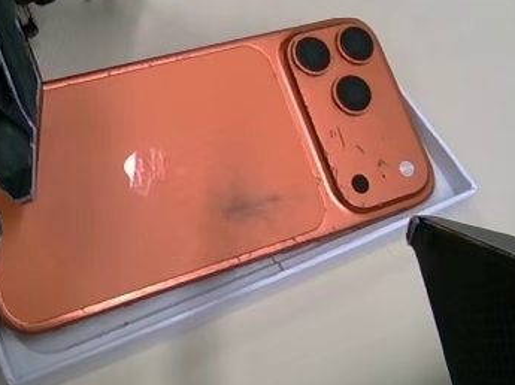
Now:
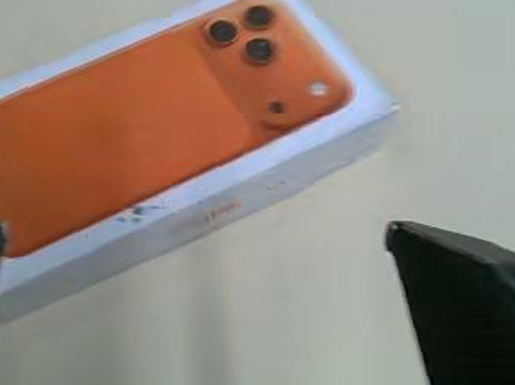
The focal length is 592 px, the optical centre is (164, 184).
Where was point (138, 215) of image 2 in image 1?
moved
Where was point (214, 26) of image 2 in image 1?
moved
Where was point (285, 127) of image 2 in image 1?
moved
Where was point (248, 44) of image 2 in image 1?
moved
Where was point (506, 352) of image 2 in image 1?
on the gripper
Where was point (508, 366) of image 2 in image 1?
on the gripper
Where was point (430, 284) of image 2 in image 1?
on the gripper
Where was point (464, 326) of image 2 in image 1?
on the gripper
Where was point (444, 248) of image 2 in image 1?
on the gripper
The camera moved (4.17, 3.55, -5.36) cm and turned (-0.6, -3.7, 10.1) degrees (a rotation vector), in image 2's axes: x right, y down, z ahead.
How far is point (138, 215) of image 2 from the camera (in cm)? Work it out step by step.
Match in image 1: it moved, so can't triangulate
Depth ≈ 19.8 cm
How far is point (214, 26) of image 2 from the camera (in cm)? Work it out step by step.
Match in image 1: it moved, so can't triangulate
Depth ≈ 23.3 cm
